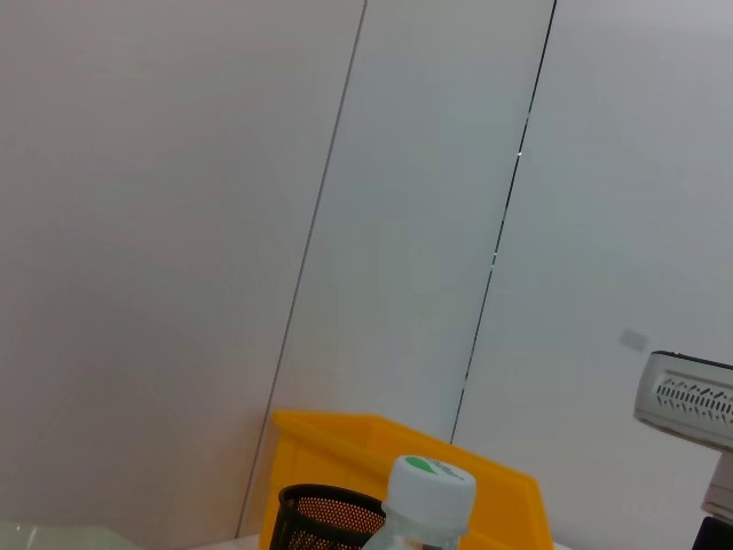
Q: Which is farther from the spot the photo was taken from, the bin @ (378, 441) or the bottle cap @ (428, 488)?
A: The bin, I'd say.
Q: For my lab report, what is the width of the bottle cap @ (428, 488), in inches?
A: I'd put it at 1.2 in.
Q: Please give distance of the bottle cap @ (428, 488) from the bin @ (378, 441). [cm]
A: About 45.0 cm, straight-line.
